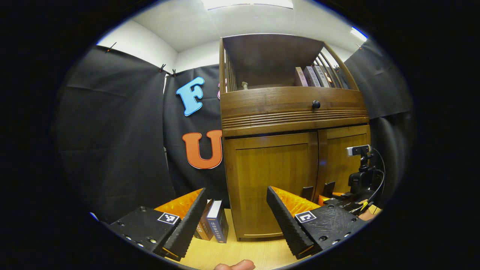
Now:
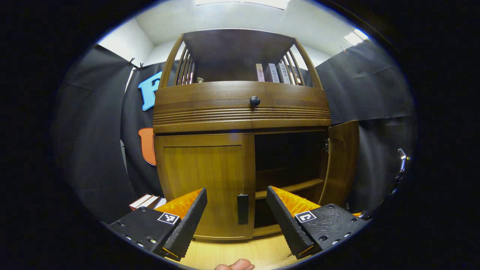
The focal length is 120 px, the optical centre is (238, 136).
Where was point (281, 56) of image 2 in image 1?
[314, 58]
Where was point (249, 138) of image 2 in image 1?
[313, 137]
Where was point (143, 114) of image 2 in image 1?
[186, 119]
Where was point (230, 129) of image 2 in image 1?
[298, 130]
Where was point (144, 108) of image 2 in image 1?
[186, 113]
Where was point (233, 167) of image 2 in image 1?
[300, 164]
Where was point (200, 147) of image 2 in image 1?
[273, 148]
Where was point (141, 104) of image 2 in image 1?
[182, 109]
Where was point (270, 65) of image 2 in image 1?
[308, 68]
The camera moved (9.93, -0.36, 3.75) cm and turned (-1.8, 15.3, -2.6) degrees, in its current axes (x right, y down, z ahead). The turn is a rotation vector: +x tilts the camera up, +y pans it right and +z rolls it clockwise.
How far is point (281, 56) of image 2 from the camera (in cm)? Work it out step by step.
Same point in image 1: (314, 58)
Lens distortion: too large to triangulate
Depth ≈ 56.2 cm
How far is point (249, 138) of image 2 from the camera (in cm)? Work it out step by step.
Same point in image 1: (313, 137)
Lens distortion: too large to triangulate
Depth ≈ 30.4 cm
